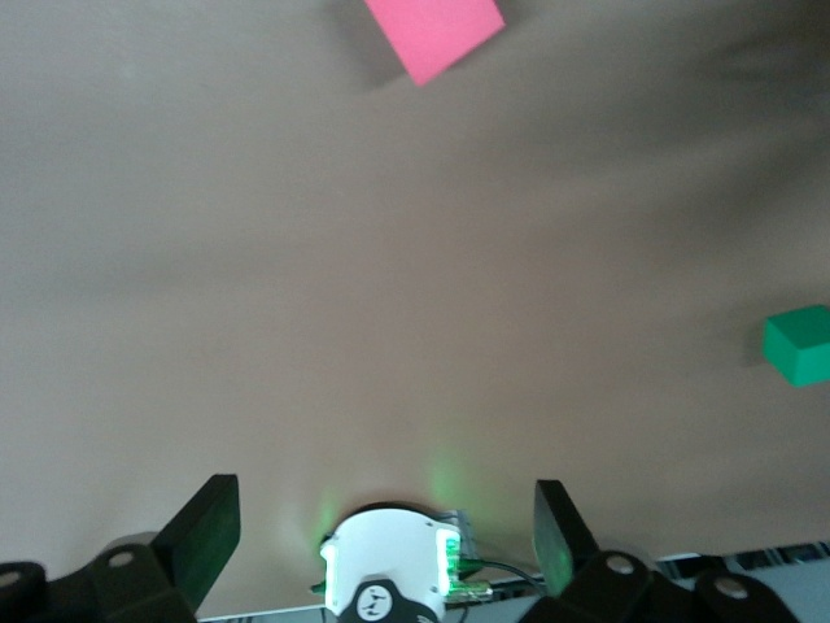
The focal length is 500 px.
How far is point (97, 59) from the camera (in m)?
0.336
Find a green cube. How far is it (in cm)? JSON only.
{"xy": [796, 336], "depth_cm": 46.1}
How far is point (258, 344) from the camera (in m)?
0.483
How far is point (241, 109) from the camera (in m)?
0.357
